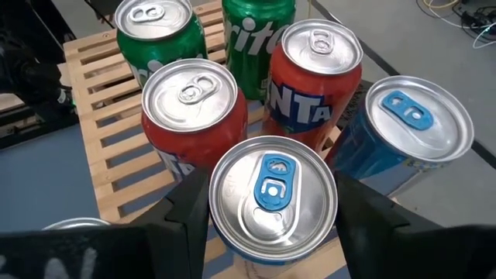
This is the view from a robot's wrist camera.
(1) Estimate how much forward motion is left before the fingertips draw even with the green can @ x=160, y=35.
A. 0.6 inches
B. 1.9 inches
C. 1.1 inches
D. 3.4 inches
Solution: D
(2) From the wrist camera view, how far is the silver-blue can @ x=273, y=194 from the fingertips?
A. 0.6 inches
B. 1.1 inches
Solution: A
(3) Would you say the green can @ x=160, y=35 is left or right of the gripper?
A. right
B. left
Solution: B
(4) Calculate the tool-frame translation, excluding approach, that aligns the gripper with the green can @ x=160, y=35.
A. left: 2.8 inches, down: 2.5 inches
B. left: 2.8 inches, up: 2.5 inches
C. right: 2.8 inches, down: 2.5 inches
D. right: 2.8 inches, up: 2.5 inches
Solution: B
